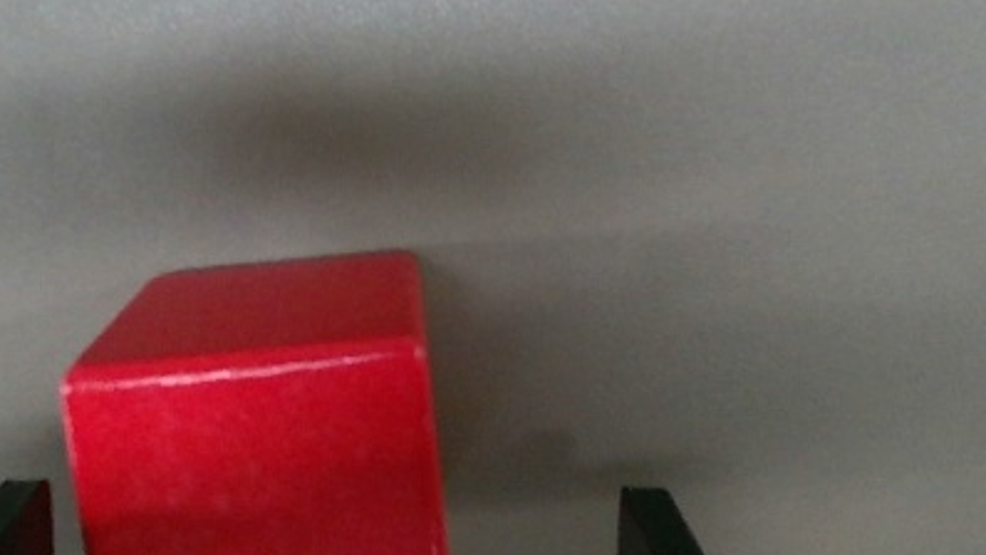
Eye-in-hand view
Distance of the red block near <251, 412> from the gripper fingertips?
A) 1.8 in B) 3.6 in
A
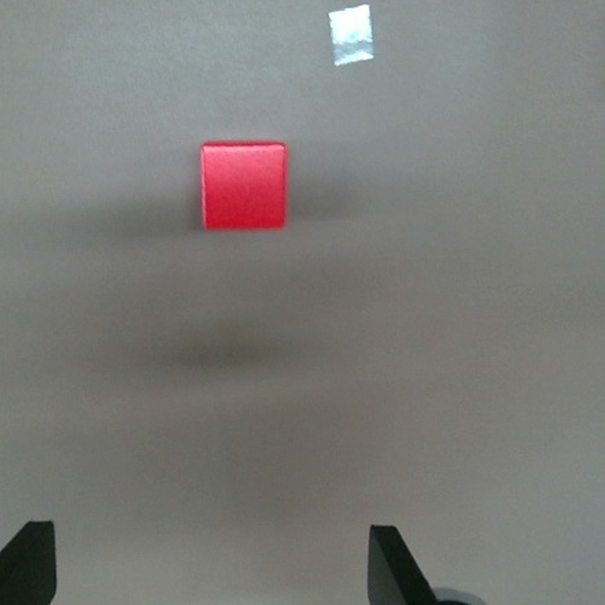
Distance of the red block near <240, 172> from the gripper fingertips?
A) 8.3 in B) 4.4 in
A
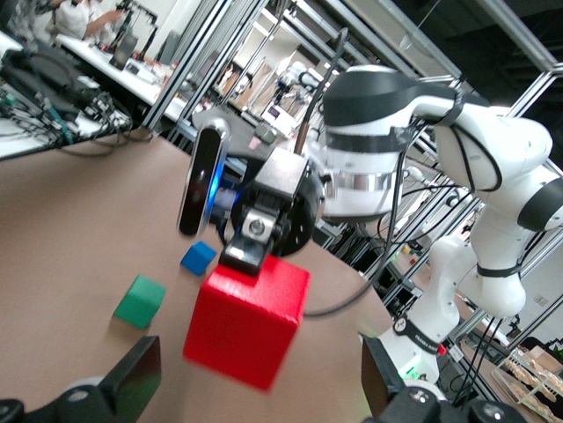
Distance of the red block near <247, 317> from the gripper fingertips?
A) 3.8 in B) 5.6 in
A
